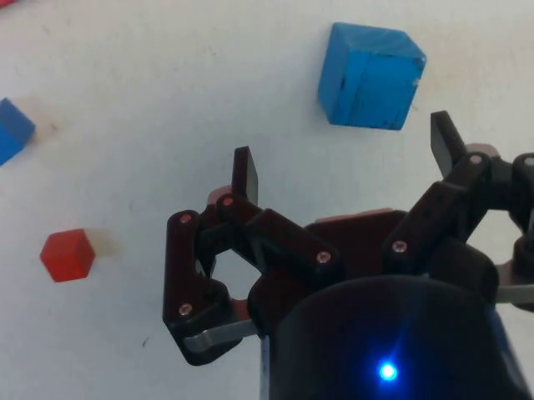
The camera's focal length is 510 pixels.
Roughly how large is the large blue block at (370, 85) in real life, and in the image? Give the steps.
Actual span ≈ 6.5 cm
Opposite edges: (364, 126), (379, 28)
Span in the image = sqrt((379 - 364)^2 + (126 - 28)^2) = 99 px
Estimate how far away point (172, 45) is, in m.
0.33
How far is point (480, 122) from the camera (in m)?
0.38
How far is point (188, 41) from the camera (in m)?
0.33
